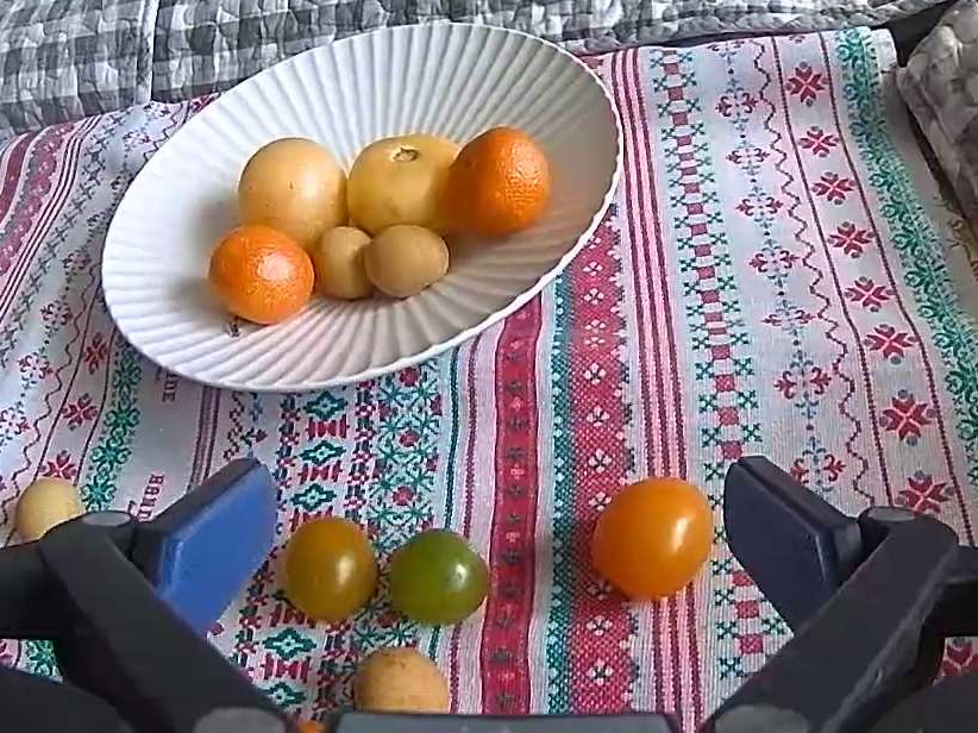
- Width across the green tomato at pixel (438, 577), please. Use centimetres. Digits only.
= 3
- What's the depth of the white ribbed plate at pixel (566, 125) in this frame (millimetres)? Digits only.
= 348
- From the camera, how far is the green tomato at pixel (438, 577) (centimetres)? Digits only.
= 23
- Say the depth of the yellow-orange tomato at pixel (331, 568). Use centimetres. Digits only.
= 24
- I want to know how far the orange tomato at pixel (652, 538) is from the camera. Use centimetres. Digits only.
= 23
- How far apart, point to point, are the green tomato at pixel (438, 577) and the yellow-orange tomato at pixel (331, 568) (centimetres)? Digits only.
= 3
